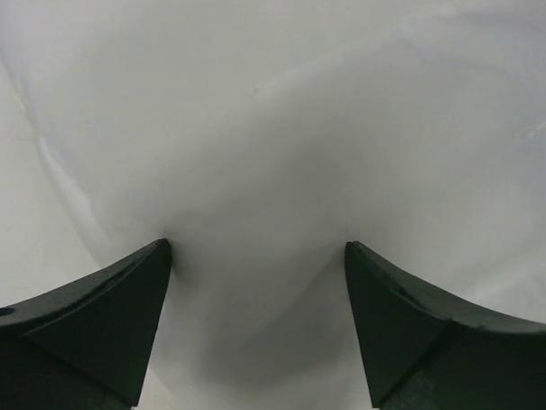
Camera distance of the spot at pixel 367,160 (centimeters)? Roughly 15.7 centimeters from the viewpoint.
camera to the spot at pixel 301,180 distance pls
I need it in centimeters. 15.7 centimeters.
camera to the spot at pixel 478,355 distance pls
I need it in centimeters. Close to 5.4 centimeters.
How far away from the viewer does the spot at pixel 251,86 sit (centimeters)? Looks like 15.2 centimeters.
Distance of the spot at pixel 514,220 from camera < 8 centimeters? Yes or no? no
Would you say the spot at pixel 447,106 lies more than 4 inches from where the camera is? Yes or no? yes
